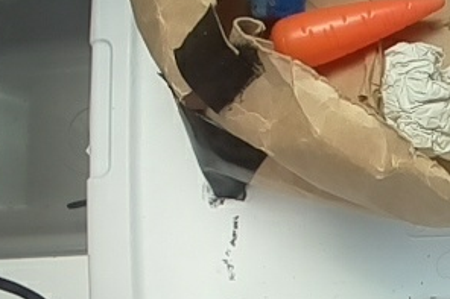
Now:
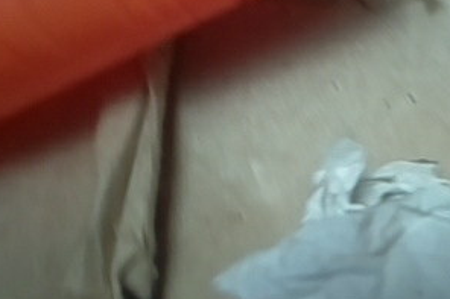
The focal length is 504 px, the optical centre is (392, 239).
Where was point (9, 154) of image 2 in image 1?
[334, 70]
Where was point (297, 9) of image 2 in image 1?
[413, 30]
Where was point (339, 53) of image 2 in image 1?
[426, 42]
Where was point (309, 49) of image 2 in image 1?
[417, 41]
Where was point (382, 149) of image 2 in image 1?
[439, 67]
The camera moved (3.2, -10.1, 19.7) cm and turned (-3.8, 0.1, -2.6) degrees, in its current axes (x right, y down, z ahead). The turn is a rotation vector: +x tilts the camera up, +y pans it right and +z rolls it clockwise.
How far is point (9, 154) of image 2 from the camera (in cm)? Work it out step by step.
Same point in image 1: (334, 70)
Lens distortion: too large to triangulate
Depth ≈ 7.6 cm
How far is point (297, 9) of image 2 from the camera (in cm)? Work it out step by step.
Same point in image 1: (413, 30)
Lens distortion: small
Without the rotation = (413, 30) rotated by (3.8, -0.1, 2.6) degrees = (423, -9)
Disparity in x = 423 - 297 = 126 px
Pixels from centre = 423 - 392 = 31 px
Depth = (focal length · move right - pixels from centre · move ahead) / disparity = (504 · 3.2 - 31 · 19.7) / 126 = (1612.8 - 610.7) / 126 = 1002.1 / 126 = 8.0 cm
